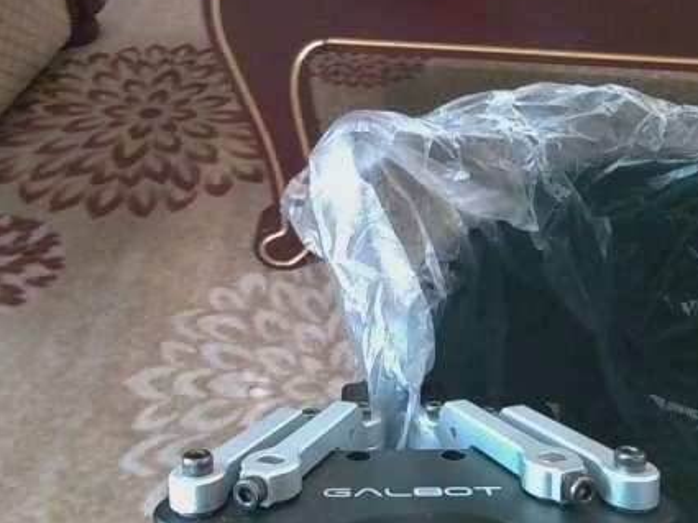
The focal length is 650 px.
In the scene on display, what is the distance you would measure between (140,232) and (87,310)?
0.513 feet

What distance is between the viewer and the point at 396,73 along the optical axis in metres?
1.336

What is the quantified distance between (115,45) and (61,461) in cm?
100.7

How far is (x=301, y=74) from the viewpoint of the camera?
695 millimetres

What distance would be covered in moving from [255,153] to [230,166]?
0.050 metres

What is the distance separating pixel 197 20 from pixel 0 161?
632 mm

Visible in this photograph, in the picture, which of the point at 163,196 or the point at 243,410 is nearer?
the point at 243,410

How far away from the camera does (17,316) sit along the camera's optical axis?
2.617ft

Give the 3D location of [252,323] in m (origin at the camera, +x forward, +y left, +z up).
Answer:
(0.802, 0.119, -0.076)

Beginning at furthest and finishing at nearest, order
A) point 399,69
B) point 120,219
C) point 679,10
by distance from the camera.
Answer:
point 399,69 > point 120,219 > point 679,10

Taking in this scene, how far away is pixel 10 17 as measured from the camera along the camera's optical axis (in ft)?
3.468

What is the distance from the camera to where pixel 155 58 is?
1.342 meters

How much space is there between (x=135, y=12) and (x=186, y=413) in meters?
1.166

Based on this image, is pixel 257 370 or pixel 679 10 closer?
pixel 679 10

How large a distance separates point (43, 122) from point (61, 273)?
41.6 cm

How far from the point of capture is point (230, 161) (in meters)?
1.069

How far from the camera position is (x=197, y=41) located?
1.408 m

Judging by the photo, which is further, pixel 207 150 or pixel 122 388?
pixel 207 150

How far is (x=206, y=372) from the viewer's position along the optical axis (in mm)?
744

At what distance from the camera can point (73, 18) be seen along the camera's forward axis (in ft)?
4.239

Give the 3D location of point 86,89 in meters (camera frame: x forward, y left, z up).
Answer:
(1.233, 0.502, 0.329)

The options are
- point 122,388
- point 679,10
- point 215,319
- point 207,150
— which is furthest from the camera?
point 207,150

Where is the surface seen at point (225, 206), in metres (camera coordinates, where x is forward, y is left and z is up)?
(0.977, 0.185, 0.083)
